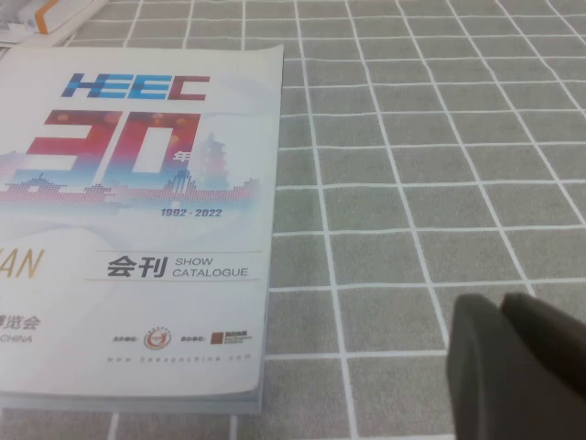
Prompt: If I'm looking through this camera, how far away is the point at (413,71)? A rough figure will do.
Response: Roughly 43 cm.

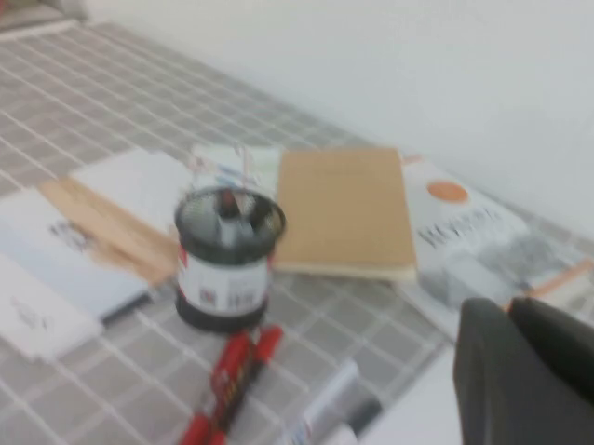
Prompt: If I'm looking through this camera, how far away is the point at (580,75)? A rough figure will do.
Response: Roughly 64 cm.

